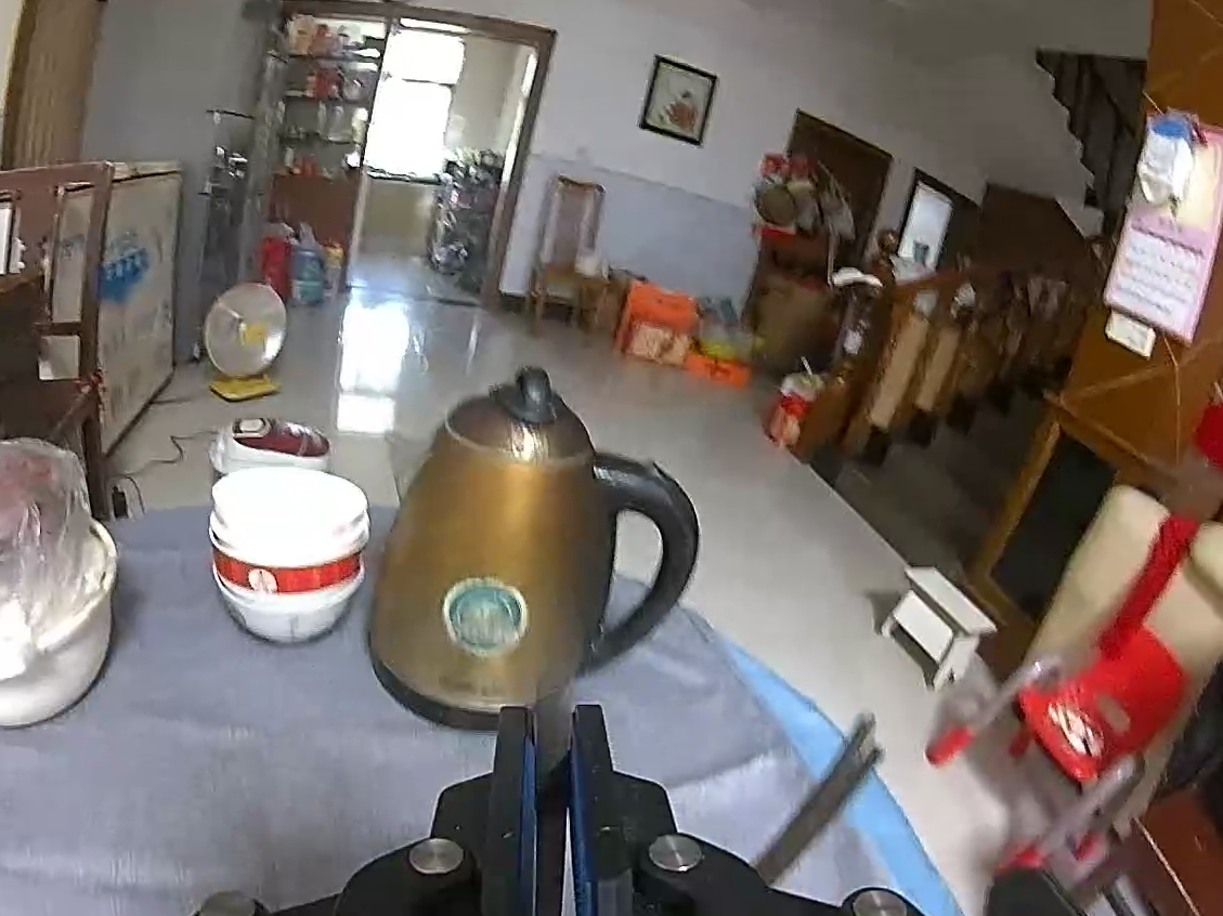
Question: More than 30 cm wide: is that true of the brass kettle seen at (495, 576)? (yes/no)
Answer: No

Question: What's the distance to the brass kettle seen at (495, 576) from the camera position?
Answer: Roughly 39.8 cm

Question: How far is the small white stool seen at (934, 611) from where the picture was taken?
Answer: Roughly 165.6 cm

